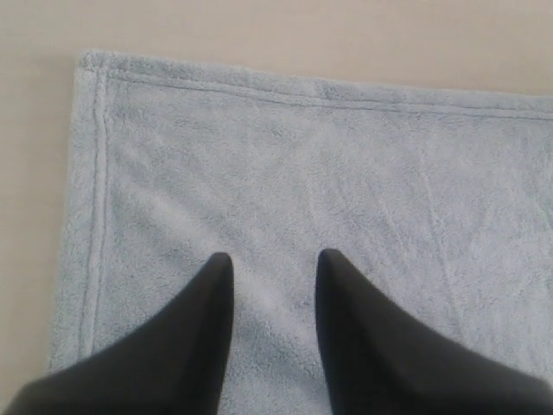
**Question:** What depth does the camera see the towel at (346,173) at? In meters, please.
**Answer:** I'd estimate 0.314 m.

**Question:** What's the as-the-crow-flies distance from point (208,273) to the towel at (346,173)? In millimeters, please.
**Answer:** ~225 mm

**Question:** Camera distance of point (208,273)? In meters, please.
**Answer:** The depth is 0.101 m.

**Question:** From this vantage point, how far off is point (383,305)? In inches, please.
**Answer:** Roughly 3.4 in.

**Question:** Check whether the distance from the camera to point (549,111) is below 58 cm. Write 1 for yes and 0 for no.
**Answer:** 1

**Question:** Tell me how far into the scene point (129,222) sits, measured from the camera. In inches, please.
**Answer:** Depth: 10.5 in.

